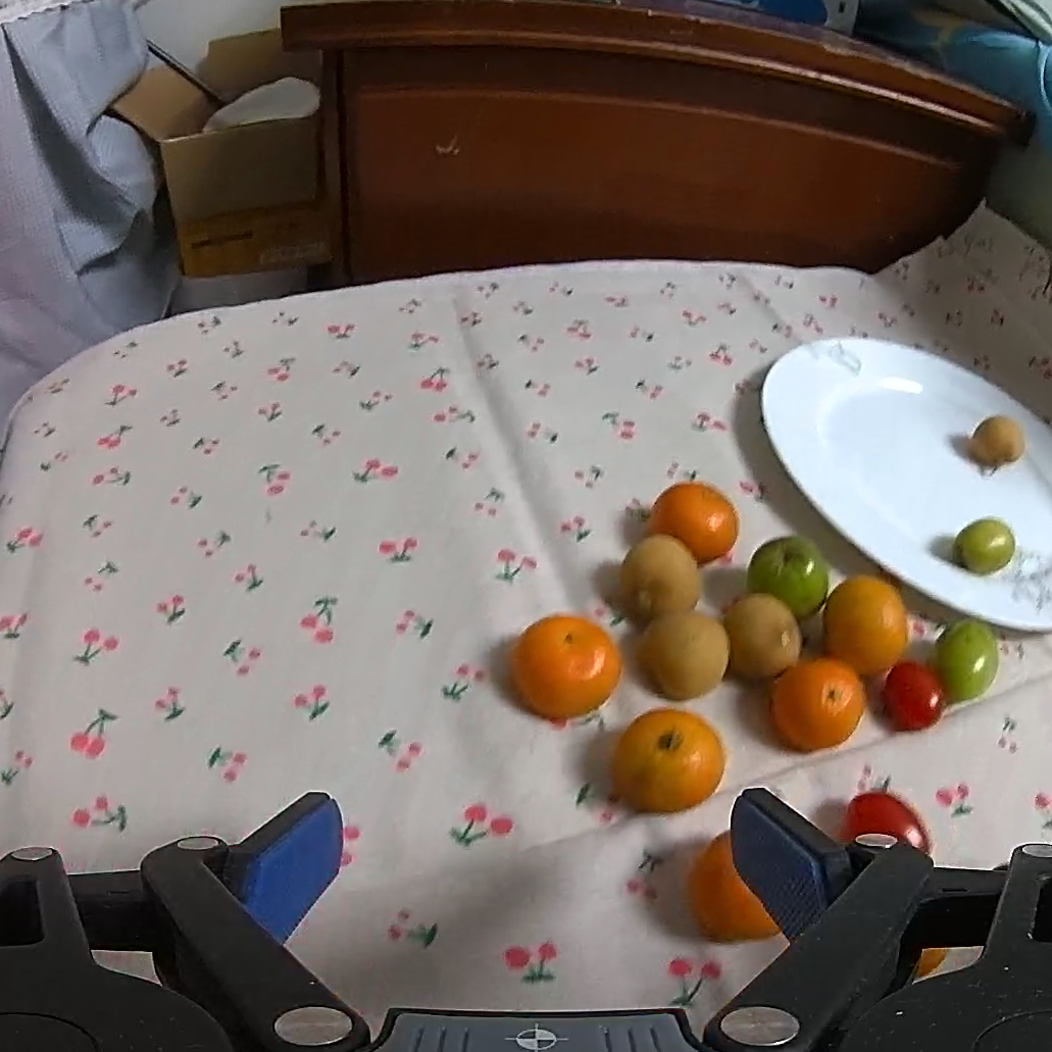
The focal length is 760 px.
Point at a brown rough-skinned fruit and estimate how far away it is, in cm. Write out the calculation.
Location: (681, 649)
Edges: (673, 613), (697, 697)
Size in pixels = sqrt((697 - 673)^2 + (697 - 613)^2) = 87 px
Actual size: about 2.8 cm
Distance = focal length * actual size / size in pixels = 760 * 2.8 / 87 = 24.5 cm
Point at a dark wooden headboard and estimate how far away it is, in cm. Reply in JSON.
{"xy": [488, 129], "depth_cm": 38.3}
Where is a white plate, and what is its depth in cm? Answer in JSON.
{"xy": [868, 423], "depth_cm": 35.3}
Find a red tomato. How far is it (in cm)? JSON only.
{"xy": [913, 696], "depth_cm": 24.0}
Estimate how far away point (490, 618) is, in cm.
26.0
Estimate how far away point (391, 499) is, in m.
0.293
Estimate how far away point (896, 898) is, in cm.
8.1
